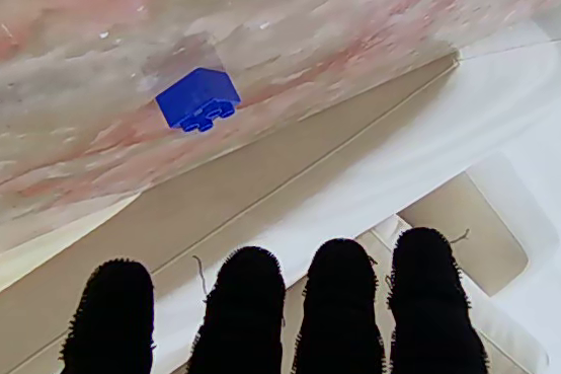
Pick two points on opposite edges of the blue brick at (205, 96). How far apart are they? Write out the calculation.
Real size ≈ 4.1 cm
Opposite edges: (167, 121), (230, 81)
Size in pixels = √((230 − 167)² + (121 − 81)²) = 75 px
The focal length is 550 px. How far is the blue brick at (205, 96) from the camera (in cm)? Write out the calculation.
Distance = focal length × real size ÷ size in pixels = 550 × 4.1 ÷ 75 = 30.1 cm
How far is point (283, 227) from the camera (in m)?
0.502
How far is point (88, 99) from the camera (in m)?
0.258
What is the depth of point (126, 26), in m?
0.212
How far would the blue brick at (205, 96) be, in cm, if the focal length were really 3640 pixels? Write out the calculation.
Distance = focal length × real size ÷ size in pixels = 3640 × 4.1 ÷ 75 = 199.0 cm
